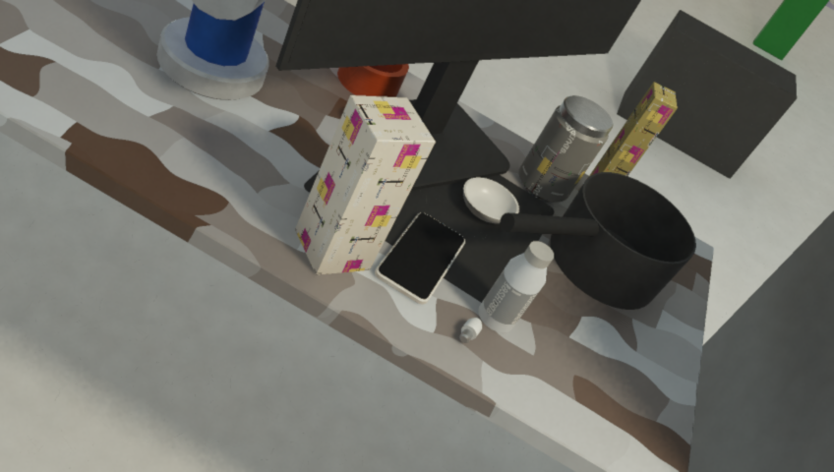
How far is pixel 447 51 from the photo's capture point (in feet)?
3.527

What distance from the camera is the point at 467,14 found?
104.2 cm

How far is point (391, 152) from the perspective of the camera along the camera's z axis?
2.757ft

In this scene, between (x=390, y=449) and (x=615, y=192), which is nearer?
(x=615, y=192)

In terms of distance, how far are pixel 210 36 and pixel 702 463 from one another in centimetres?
88.1

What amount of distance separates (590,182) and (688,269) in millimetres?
228

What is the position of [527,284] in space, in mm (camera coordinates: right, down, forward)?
(123, 54, 938)

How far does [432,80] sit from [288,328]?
71.8cm

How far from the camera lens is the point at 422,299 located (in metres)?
0.967

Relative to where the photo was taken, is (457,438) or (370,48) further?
(457,438)

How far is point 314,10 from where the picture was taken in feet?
2.923

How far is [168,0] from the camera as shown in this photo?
1218 mm

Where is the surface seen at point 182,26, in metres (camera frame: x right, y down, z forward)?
(-0.313, -0.280, 1.123)

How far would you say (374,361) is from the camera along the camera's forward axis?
5.581 ft

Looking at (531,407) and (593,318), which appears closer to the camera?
(531,407)

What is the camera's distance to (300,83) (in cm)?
119.9

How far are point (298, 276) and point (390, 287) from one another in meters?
0.111

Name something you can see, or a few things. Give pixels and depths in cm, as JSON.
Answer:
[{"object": "box", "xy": [363, 183], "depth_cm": 85.7}, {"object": "bottle", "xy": [515, 288], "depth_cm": 94.5}]
